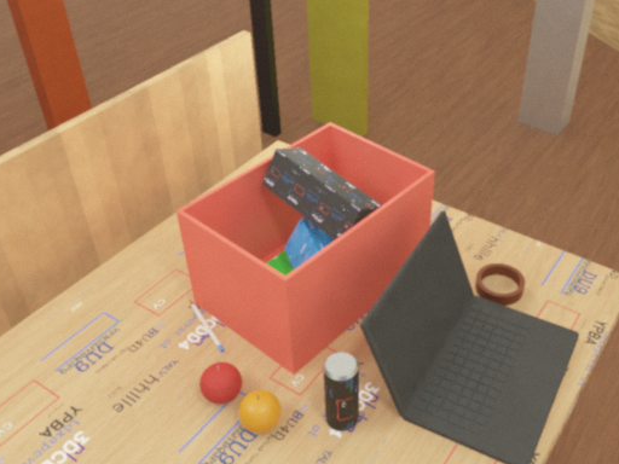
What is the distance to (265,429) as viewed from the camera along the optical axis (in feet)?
3.64

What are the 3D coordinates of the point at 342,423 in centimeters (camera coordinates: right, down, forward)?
(5.2, 29.7, 111.0)

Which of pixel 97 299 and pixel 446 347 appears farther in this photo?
pixel 97 299

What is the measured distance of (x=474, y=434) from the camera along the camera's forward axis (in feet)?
3.59

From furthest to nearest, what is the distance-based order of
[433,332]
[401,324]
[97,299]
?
[97,299] → [433,332] → [401,324]

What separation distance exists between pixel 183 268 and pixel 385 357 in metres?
0.52

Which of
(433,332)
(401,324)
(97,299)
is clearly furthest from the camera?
(97,299)

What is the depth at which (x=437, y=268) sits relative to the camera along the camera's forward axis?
1218 mm

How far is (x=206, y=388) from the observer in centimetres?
115.1

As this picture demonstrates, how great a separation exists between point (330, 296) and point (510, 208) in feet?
5.91

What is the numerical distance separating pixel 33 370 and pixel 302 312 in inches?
18.76

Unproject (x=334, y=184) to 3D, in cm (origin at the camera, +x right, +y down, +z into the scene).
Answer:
(4.3, -8.3, 123.4)

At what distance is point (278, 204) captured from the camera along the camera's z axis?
1.41 meters

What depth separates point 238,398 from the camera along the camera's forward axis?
119.1cm

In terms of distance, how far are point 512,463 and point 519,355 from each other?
0.695 feet

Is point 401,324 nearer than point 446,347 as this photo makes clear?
Yes

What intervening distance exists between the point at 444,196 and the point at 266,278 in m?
1.89

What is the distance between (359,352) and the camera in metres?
1.25

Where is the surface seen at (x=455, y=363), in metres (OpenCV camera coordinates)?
(0.249, 0.224, 1.202)

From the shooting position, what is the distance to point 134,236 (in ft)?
5.27

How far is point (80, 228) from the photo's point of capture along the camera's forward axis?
1.47 m

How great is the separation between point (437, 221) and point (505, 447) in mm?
388

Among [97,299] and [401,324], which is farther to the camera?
[97,299]
